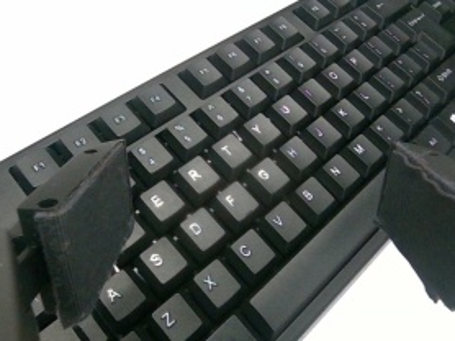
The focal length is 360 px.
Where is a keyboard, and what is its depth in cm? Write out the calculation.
Location: (259, 130)
Opposite edges: (191, 57), (327, 306)
Size in pixels = sqrt((327 - 191)**2 + (306 - 57)**2) = 284 px
Actual size ~ 13.1 cm
Distance from the camera = focal length * actual size / size in pixels = 360 * 13.1 / 284 = 16.6 cm
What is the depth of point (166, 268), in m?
0.129
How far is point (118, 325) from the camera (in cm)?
12.0
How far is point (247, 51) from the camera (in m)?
0.184
